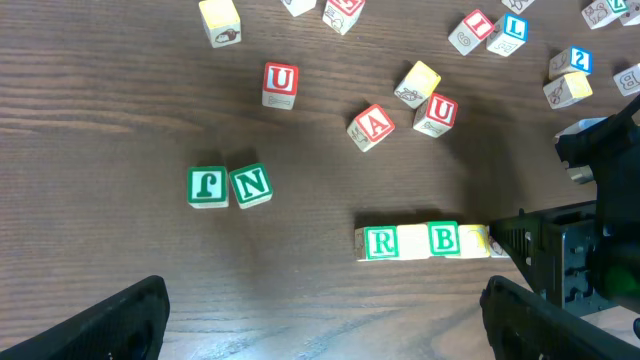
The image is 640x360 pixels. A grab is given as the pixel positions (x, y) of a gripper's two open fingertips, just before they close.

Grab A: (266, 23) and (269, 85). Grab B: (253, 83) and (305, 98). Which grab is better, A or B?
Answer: B

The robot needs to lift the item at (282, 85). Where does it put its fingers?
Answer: [[251, 87], [305, 95]]

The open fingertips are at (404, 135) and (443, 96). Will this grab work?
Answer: Yes

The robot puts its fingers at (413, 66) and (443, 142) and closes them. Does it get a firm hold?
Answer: Yes

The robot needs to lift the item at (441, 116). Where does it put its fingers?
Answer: [[396, 73], [446, 138]]

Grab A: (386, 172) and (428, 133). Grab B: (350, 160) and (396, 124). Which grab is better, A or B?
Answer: B

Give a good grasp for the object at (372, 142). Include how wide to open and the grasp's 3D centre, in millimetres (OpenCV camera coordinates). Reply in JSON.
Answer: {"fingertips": [[348, 115], [384, 148]], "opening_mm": 48, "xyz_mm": [43, -48, 324]}

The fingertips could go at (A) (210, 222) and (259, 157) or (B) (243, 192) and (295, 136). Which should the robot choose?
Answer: A

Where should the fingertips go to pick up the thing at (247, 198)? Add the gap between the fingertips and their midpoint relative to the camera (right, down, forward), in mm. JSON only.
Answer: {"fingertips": [[231, 161], [233, 220]], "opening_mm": 53, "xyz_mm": [-80, 9, 287]}

